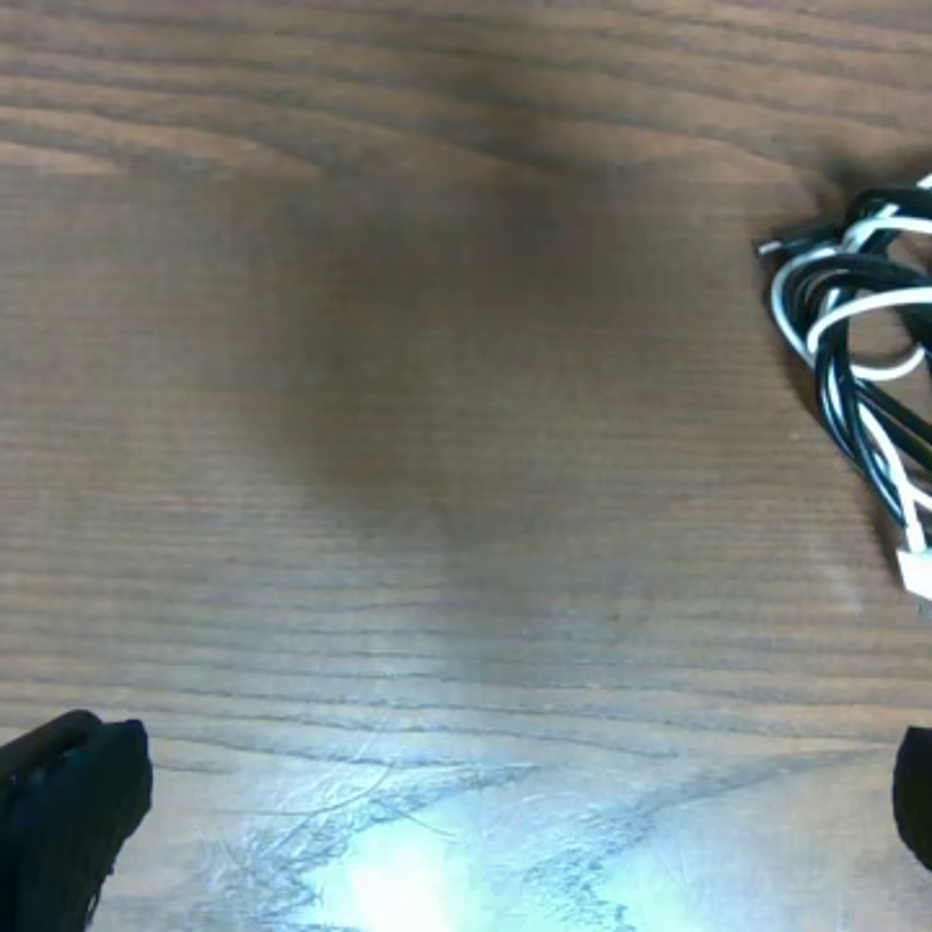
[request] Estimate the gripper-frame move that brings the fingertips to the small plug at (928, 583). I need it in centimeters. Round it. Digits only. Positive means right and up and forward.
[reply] 11, -6, 13
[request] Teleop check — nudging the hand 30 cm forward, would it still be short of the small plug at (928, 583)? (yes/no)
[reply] no
